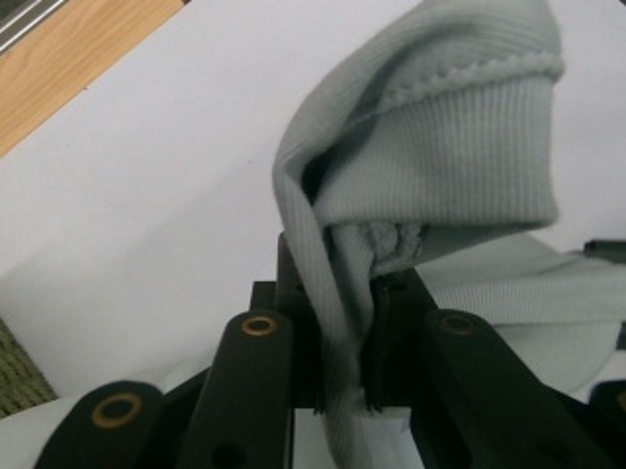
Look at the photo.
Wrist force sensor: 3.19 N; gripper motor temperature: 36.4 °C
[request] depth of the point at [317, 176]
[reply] 3 inches
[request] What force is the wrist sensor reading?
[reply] The wrist force sensor reads 3.19 N.
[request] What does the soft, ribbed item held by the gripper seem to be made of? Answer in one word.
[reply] Fabric
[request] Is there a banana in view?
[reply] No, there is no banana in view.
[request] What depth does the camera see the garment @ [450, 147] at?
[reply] 3 inches
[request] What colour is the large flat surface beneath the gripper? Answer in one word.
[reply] White
